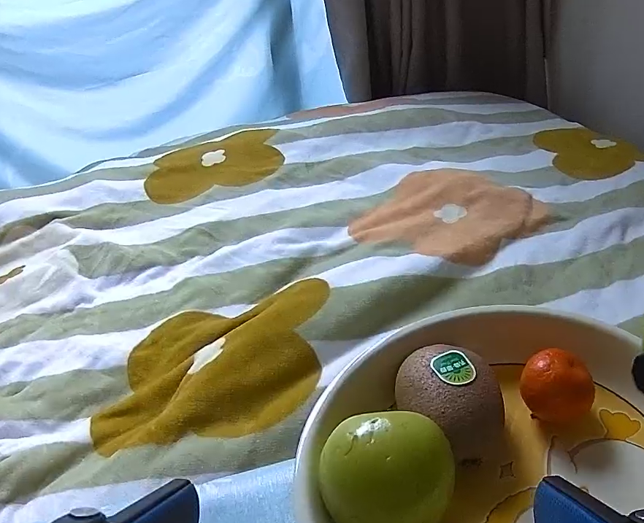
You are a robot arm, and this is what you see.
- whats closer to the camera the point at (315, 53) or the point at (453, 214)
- the point at (453, 214)
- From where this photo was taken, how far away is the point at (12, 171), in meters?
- 1.3 m
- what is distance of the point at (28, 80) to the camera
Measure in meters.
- 1.2 m
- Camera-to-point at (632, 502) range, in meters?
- 0.2 m
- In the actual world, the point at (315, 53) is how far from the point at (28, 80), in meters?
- 0.8 m
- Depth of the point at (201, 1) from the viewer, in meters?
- 1.3 m
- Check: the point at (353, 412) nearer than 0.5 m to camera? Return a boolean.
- true
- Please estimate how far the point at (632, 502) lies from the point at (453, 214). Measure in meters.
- 0.6 m
